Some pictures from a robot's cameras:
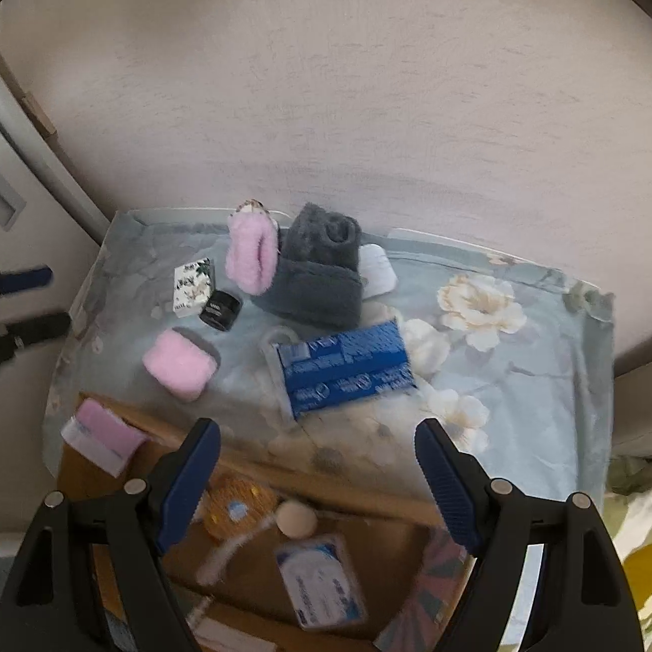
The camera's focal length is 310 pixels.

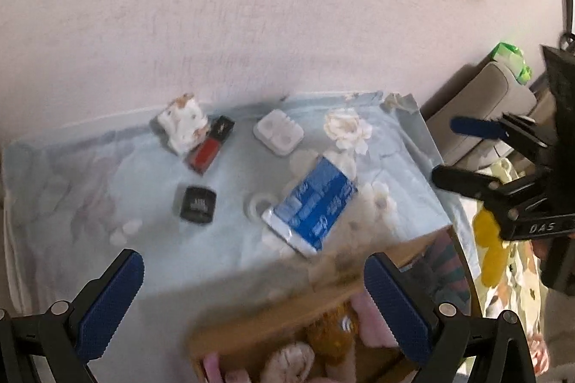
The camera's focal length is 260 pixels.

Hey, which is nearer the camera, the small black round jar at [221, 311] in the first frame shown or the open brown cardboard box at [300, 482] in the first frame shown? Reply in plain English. Between the open brown cardboard box at [300, 482] in the first frame shown and the small black round jar at [221, 311] in the first frame shown, the nearer to the camera turns out to be the open brown cardboard box.
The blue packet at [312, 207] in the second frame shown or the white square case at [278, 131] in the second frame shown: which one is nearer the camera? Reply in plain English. Of the blue packet at [312, 207] in the second frame shown and the white square case at [278, 131] in the second frame shown, the lower depth value goes to the blue packet.
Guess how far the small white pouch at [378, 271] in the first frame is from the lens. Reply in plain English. The distance from the camera to the small white pouch at [378, 271] in the first frame comes out to 322mm.
